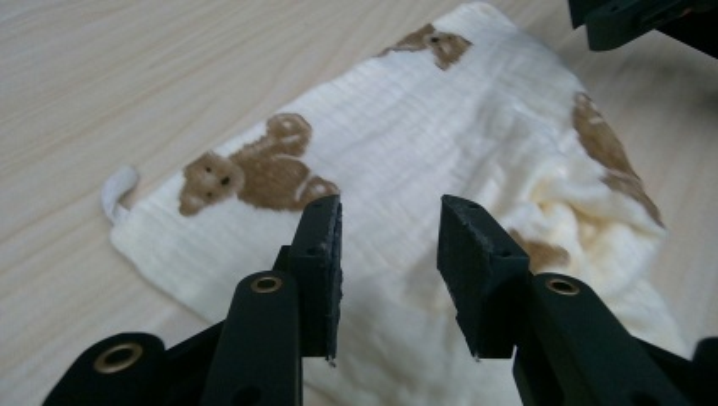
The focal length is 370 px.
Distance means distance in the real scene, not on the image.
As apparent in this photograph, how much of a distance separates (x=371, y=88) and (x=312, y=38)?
0.195ft

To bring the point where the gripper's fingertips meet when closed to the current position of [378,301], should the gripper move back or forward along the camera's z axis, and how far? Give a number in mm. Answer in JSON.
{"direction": "forward", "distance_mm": 51}

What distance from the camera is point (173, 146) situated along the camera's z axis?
0.194 metres

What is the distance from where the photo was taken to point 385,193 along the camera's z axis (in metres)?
0.193

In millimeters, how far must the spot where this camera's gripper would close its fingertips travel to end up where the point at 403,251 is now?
67

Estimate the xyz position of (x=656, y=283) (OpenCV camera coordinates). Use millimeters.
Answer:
(149, 40, 183)

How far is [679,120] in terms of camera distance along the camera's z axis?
0.245 meters

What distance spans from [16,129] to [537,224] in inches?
10.43

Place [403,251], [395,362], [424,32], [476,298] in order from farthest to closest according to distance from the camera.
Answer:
1. [424,32]
2. [403,251]
3. [395,362]
4. [476,298]

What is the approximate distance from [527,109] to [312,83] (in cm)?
13.8

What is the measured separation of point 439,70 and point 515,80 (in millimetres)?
53

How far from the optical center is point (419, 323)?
6.37 inches

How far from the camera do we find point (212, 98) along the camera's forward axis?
21.3 cm

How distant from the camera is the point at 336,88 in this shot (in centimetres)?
22.7

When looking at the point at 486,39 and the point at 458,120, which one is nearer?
the point at 458,120

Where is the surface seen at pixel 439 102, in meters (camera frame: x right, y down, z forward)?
(0.050, -0.064, 0.231)

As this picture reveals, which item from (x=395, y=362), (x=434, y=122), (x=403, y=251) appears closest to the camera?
(x=395, y=362)

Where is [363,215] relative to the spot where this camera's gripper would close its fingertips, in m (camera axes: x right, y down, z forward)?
(-0.008, -0.001, 0.072)

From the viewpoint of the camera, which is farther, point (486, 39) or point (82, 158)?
point (486, 39)

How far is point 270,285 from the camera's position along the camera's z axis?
7.1 cm

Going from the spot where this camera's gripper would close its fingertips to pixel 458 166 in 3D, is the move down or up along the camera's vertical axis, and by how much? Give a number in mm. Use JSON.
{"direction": "up", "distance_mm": 28}

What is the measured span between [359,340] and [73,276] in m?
0.126

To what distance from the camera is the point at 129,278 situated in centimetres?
15.9

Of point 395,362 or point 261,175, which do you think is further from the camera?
point 261,175

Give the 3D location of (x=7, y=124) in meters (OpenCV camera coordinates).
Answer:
(-0.183, -0.041, 0.191)

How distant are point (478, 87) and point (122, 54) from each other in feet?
0.737

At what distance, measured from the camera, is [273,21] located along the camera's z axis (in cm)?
25.4
